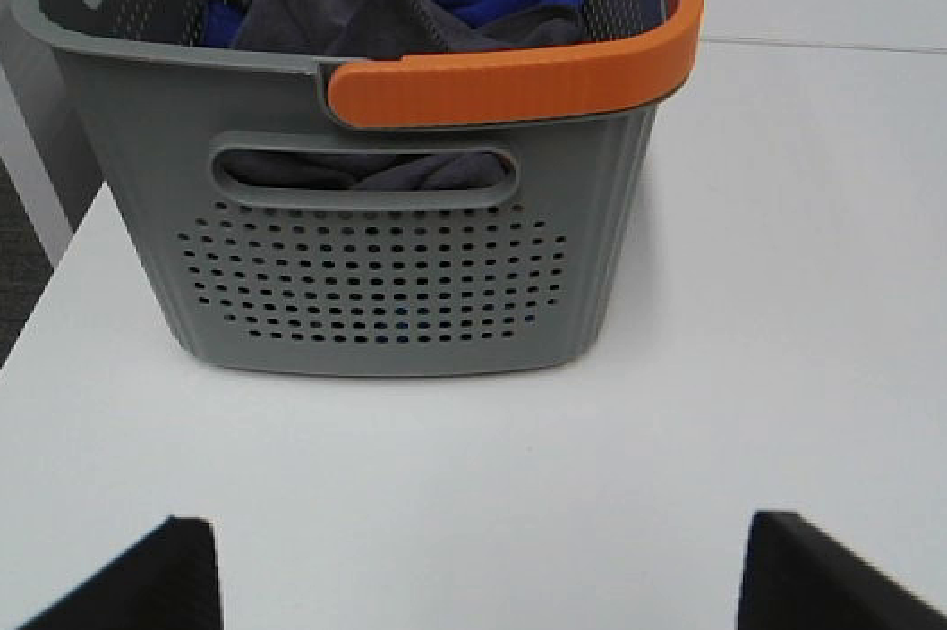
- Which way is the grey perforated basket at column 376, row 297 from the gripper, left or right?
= left
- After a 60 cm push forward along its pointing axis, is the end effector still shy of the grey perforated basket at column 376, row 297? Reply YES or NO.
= NO
